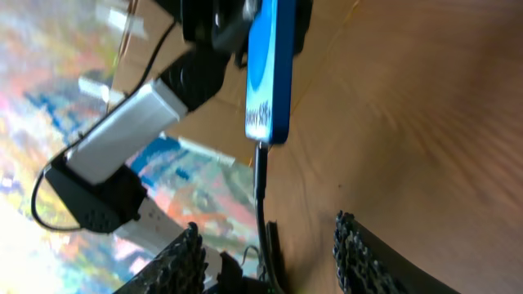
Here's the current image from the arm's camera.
(1) Which way, and how far, should the hand shift sideways to be centered on the phone?
Solution: For the phone: 5 millimeters right.
(2) Question for the scene: gripper goes 100 millimeters ahead in its facing direction — is the phone still beyond it? Return a boolean.
Solution: false
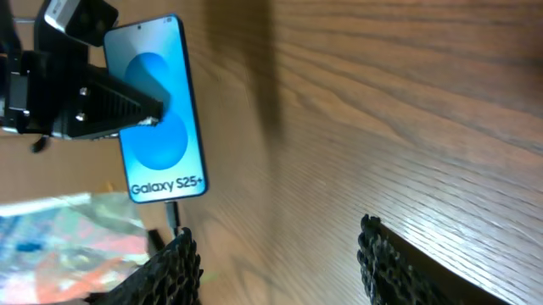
(3) Which way, and how far, should the hand shift sideways to be centered on the phone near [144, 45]?
Solution: For the phone: 107 millimeters left.
(4) Question for the scene: gripper goes 250 millimeters ahead in its facing direction — is the phone still beyond it? Return a boolean.
Solution: false
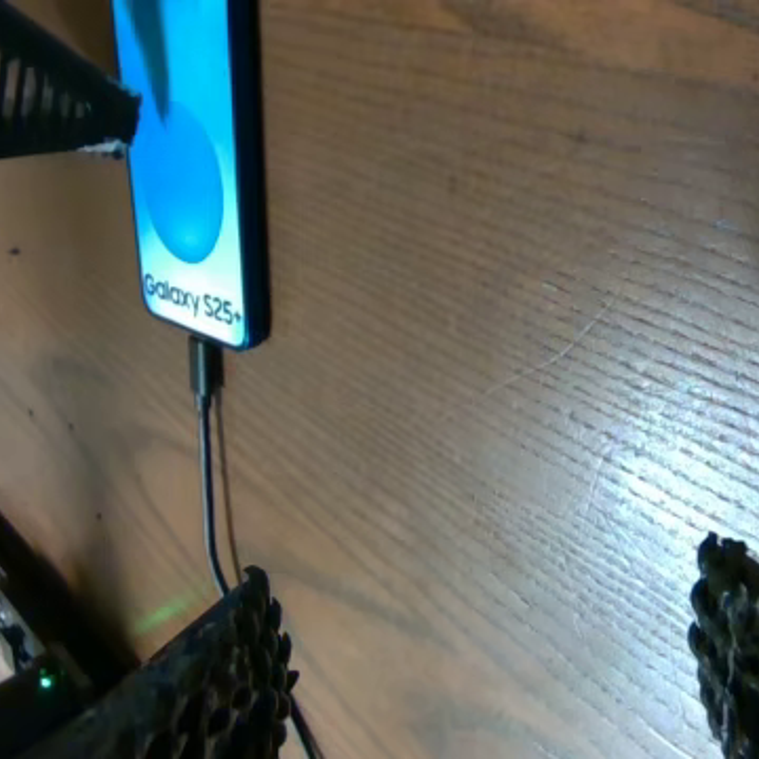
(5) Which way, and how far, should the hand shift sideways to be centered on the phone?
Solution: For the phone: 90 millimeters left.
(6) Question for the scene: gripper goes 400 millimeters ahead in its facing direction — is the phone still beyond it? Return a boolean.
Solution: false
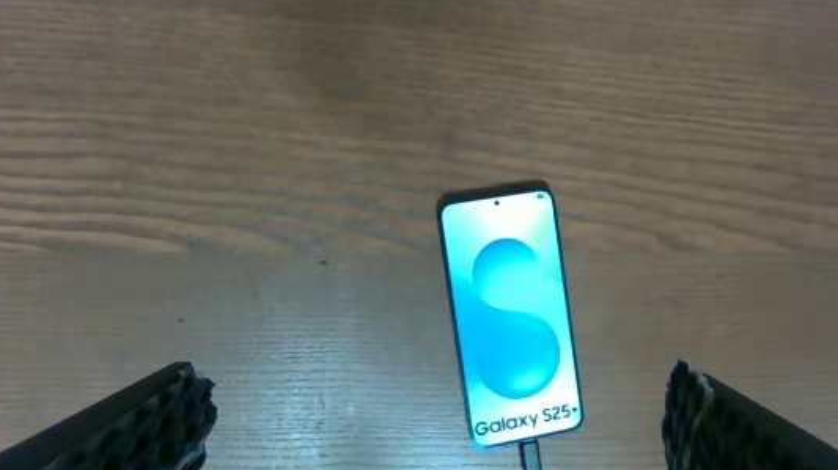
(7) Which way, and how far, should the hand shift sideways to be centered on the phone?
Solution: For the phone: 40 millimeters right.
(8) Question for the scene: gripper goes 92 millimeters ahead in its facing direction — is the phone still beyond it? Return a boolean.
Solution: true
